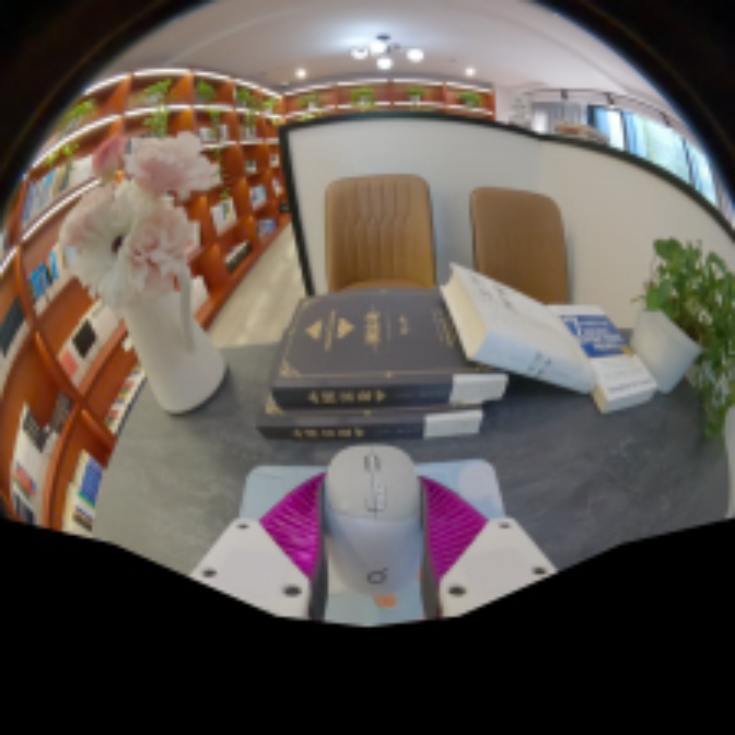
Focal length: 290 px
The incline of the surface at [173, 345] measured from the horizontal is 87 degrees.
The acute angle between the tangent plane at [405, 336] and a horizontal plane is 3 degrees.
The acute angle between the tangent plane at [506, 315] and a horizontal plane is 22 degrees.
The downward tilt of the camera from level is 44 degrees.
